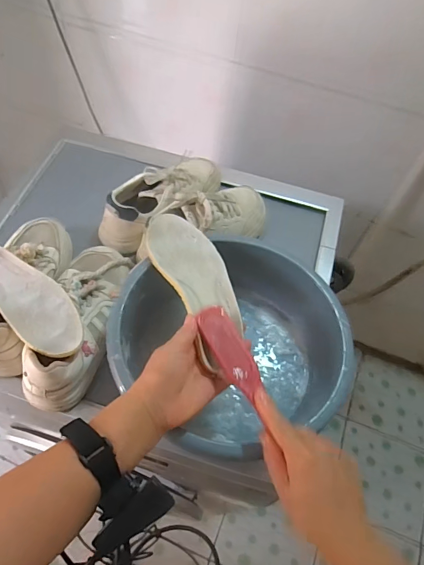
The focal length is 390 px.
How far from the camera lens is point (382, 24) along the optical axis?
82.0 cm

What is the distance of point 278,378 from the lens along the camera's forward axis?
55.5cm

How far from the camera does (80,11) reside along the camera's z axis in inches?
40.17

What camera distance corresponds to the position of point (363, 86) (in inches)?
36.03

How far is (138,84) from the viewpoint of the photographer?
44.41 inches

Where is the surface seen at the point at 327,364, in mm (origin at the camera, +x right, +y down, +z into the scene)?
(148, 109, 511)

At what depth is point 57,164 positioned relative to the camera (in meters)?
0.816

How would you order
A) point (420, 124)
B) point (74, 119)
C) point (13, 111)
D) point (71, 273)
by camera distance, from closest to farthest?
point (71, 273) < point (420, 124) < point (74, 119) < point (13, 111)

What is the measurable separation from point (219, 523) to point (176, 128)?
121.7 centimetres

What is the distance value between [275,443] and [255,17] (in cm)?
85.7

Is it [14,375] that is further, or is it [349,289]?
[349,289]

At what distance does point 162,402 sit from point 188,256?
0.213 m

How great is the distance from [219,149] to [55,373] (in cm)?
86.1

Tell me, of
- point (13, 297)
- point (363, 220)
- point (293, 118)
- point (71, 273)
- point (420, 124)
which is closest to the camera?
point (13, 297)

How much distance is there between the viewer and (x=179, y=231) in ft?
1.764

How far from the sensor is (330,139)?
3.378ft

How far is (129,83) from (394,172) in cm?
73.6

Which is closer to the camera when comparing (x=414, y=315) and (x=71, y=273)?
(x=71, y=273)

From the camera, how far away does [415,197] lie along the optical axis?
105.6cm

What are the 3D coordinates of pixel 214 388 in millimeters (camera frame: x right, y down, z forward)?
(2, 118, 416)

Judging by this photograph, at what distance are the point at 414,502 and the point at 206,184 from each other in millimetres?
1326

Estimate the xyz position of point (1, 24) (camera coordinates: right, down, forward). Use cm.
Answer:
(-64.4, -77.4, 122.5)
